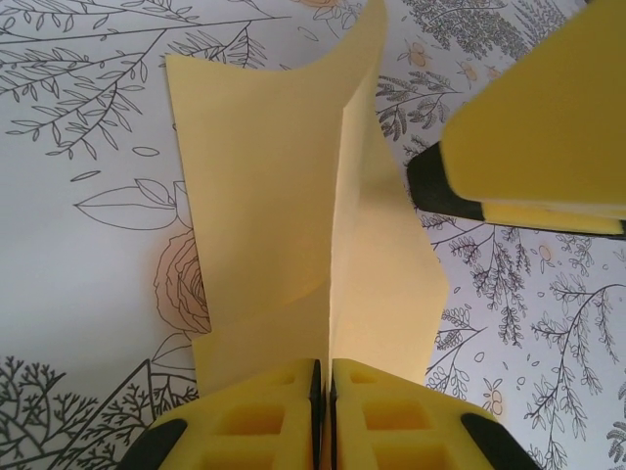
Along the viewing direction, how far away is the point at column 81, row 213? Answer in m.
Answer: 0.102 m
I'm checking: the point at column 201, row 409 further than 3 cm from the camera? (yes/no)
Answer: Yes
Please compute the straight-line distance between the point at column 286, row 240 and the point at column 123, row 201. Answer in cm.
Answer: 4.9 cm
